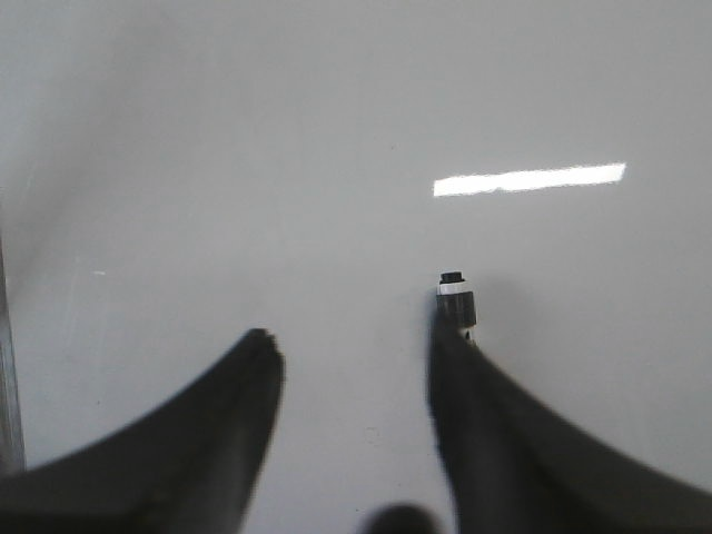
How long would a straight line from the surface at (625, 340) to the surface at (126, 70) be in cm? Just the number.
37.6
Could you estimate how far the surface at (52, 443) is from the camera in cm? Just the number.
38.1
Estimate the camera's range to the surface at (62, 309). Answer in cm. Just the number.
37.9
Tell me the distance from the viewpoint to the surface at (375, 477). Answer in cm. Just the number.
36.8
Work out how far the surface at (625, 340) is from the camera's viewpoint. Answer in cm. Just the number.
35.3
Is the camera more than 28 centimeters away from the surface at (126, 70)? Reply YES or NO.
YES.
